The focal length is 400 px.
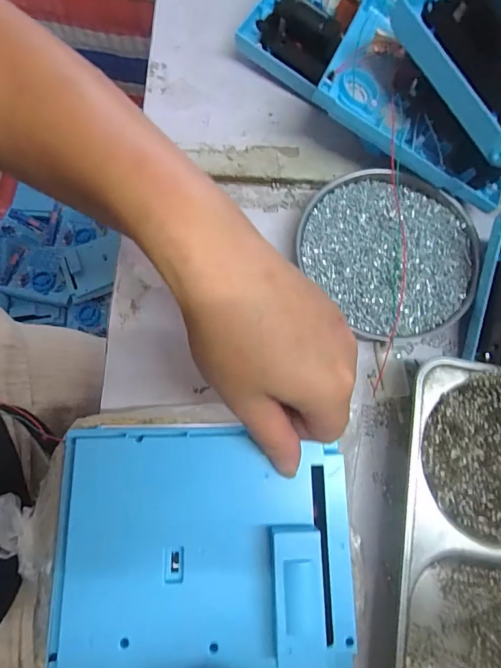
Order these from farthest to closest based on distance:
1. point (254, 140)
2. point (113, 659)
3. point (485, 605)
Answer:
point (254, 140), point (485, 605), point (113, 659)

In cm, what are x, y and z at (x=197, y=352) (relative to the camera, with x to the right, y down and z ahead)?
(-2.4, 0.8, 17.8)

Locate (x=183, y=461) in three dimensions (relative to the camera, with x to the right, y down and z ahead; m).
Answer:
(-0.037, 0.071, 0.220)

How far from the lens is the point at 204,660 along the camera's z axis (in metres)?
0.197

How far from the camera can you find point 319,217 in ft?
1.007

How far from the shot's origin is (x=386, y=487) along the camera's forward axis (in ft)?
0.910

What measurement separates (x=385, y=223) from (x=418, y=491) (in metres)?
0.197

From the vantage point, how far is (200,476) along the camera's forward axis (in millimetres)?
219

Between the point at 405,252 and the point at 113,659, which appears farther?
the point at 405,252

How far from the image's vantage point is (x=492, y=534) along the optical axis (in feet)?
0.784

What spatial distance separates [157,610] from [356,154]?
1.105ft

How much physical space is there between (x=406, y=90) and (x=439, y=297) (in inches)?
6.38

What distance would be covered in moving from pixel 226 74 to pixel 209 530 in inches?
14.32

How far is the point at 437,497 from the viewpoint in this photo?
0.245m

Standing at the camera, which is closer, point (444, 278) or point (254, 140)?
point (444, 278)

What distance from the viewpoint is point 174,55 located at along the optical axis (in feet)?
1.149

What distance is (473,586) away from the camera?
255 millimetres

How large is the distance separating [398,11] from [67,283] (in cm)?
75.9

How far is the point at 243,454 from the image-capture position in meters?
0.222

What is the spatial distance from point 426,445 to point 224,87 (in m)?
0.332

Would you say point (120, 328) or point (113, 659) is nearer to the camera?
point (113, 659)

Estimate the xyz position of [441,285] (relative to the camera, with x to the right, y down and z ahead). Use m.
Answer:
(0.143, -0.036, 0.296)

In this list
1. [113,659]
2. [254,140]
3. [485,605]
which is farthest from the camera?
[254,140]
